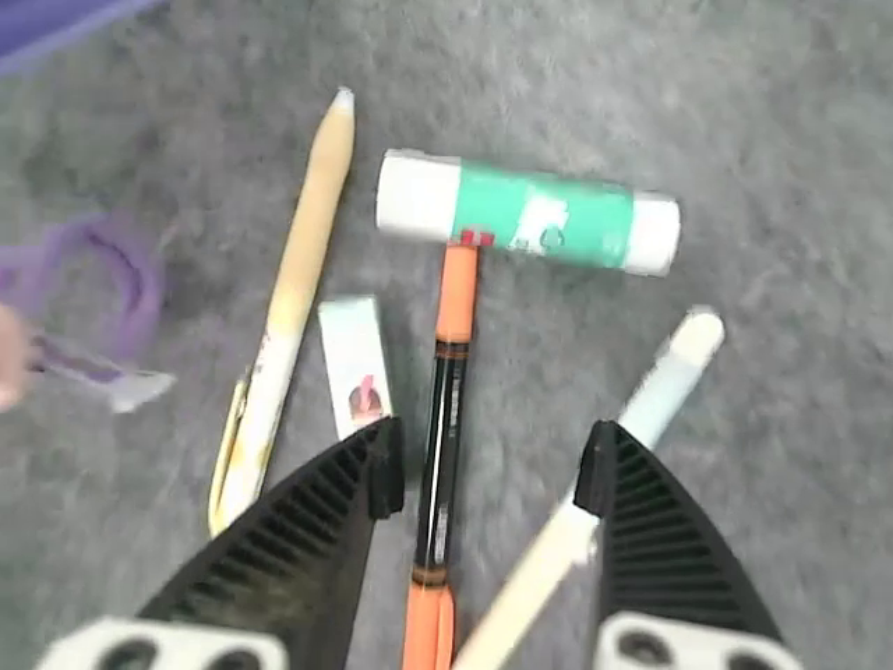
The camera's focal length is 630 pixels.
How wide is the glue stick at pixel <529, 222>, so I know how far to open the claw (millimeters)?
22 millimeters
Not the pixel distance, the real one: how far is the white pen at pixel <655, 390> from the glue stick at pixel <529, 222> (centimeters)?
6.2 centimeters
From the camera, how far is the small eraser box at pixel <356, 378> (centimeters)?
17.7 centimeters
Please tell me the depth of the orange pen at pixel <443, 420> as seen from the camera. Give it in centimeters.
18.6 centimeters
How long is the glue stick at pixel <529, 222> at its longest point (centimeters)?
8.3 centimeters
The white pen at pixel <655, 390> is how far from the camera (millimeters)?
185 millimeters
